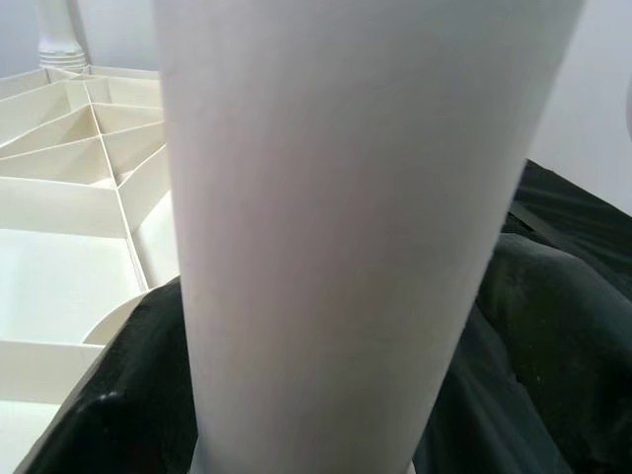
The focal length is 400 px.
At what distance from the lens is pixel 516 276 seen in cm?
7.2

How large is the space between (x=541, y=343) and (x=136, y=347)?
65 mm

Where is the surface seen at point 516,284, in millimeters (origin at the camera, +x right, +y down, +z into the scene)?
(36, 10, 72)

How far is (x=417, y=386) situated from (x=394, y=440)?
0.45 inches

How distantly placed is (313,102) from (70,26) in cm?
55.7

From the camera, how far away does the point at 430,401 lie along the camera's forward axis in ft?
0.211

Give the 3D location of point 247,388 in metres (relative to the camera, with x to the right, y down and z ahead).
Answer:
(-0.010, 0.022, 0.055)

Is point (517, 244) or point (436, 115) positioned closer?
point (436, 115)

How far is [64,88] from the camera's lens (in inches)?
14.80

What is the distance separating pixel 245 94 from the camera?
42 mm

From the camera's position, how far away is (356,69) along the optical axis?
0.132ft

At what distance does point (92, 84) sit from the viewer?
385 mm

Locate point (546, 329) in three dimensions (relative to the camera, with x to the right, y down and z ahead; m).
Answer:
(0.038, 0.016, 0.065)

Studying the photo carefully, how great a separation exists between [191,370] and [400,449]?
37 millimetres

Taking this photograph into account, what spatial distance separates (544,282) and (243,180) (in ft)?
0.173

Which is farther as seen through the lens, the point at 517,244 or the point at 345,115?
the point at 517,244

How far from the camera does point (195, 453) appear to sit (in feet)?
0.224

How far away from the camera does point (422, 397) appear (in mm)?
61

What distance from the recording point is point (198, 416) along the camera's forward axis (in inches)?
2.58
